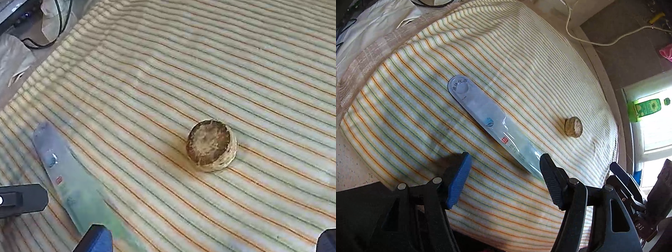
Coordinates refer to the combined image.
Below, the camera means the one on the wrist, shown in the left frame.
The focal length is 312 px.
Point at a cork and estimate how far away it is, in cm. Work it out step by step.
Location: (212, 146)
Edges: (195, 166), (227, 125)
Apparent span = sqrt((227 - 195)^2 + (166 - 125)^2) = 52 px
Physical span ≈ 3.4 cm
Depth = focal length * physical span / apparent span = 312 * 3.4 / 52 = 20.4 cm
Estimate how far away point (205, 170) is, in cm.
20.4
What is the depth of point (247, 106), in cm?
23.3
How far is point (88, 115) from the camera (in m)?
0.264
